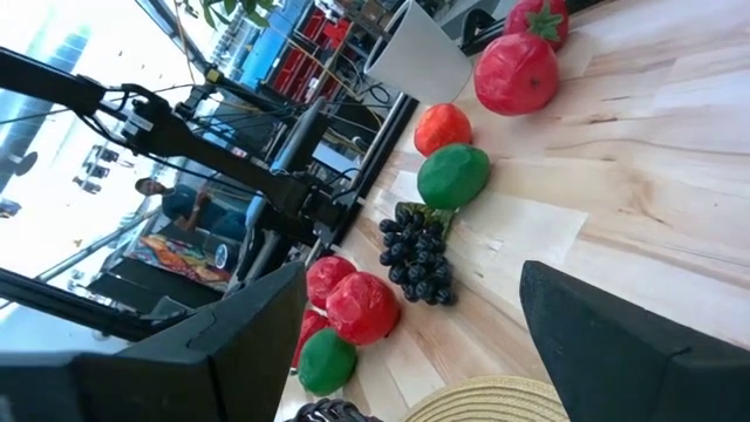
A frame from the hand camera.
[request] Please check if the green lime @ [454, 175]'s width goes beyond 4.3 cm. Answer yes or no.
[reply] yes
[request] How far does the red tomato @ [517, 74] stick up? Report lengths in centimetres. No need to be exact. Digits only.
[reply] 7
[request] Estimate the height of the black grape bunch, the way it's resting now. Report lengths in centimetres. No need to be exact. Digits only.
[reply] 6
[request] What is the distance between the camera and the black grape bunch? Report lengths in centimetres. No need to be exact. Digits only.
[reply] 41
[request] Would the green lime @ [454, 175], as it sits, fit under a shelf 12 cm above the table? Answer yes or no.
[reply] yes
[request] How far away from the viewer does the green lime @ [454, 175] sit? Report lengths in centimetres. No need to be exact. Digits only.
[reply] 40
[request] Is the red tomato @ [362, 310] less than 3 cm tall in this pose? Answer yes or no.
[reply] no
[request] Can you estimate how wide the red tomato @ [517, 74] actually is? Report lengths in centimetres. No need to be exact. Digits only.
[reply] 8
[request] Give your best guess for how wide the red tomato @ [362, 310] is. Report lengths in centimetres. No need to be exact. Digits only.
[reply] 7
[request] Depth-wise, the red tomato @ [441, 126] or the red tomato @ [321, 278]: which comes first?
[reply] red tomato @ [441, 126]
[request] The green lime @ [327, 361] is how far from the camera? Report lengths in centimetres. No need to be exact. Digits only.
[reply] 44
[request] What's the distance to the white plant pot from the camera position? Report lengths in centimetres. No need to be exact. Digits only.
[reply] 57
